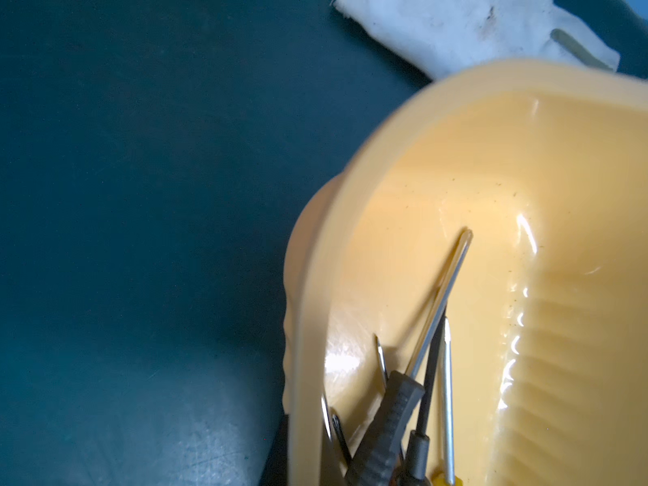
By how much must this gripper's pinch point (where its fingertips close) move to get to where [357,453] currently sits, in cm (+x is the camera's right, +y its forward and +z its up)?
(2.0, 1.1, -2.3)

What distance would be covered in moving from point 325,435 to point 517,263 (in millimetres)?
130

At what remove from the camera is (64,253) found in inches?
4.41

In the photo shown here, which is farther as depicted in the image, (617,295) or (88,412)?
(617,295)

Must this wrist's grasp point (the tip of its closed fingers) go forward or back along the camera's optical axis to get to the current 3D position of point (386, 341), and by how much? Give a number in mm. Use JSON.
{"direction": "forward", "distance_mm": 37}

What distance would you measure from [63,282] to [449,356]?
18.5cm

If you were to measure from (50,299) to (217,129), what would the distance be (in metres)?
0.106

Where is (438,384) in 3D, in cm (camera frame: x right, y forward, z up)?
(5.6, 13.9, -6.7)

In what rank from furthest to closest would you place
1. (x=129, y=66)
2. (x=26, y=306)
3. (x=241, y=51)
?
(x=241, y=51)
(x=129, y=66)
(x=26, y=306)

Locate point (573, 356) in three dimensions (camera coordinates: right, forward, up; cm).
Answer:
(12.0, 14.0, -5.2)

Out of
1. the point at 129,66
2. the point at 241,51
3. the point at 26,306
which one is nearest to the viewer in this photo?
the point at 26,306

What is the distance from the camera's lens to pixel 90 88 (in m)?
0.120

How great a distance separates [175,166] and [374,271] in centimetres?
10.9

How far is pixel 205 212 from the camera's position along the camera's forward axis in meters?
0.136

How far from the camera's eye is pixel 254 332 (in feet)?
0.465

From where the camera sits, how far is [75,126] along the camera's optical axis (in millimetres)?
117

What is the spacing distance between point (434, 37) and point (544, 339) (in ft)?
0.597

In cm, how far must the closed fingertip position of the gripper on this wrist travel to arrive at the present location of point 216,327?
6.5

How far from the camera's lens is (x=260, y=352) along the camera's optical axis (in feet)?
0.467

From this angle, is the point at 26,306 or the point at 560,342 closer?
the point at 26,306

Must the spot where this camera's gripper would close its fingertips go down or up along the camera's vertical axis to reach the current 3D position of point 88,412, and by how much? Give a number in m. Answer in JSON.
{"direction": "down", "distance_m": 0.018}

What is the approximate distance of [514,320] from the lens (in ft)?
0.500

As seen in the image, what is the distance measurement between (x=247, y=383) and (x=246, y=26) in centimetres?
18.0

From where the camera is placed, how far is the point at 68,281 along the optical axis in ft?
0.367

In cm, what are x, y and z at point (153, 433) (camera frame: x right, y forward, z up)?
(-8.2, 12.1, -8.6)

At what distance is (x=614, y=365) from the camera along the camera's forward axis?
13.2cm
